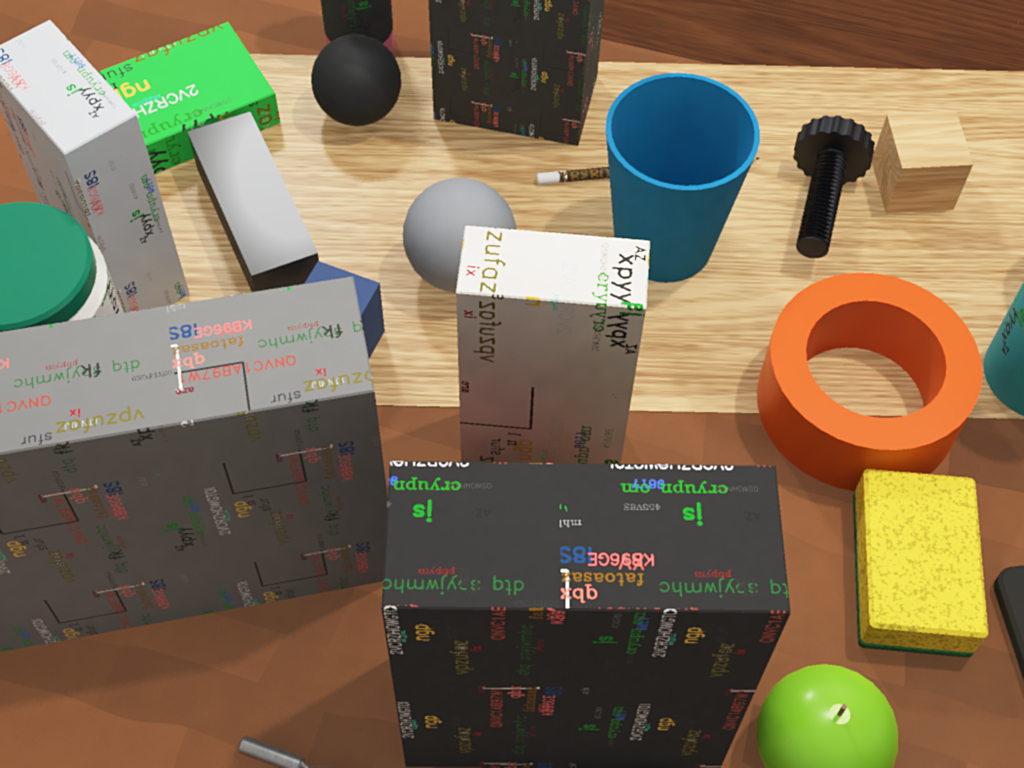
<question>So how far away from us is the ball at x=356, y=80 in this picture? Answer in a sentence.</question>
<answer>In camera coordinates, the ball at x=356, y=80 has a depth of 35.1 inches.</answer>
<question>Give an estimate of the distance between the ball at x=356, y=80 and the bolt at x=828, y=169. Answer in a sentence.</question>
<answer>The distance of the ball at x=356, y=80 from the bolt at x=828, y=169 is about 11.5 inches.</answer>
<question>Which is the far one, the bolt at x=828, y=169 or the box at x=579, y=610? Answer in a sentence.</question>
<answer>In this photo, of the bolt at x=828, y=169 and the box at x=579, y=610, the more distant one is the bolt.</answer>
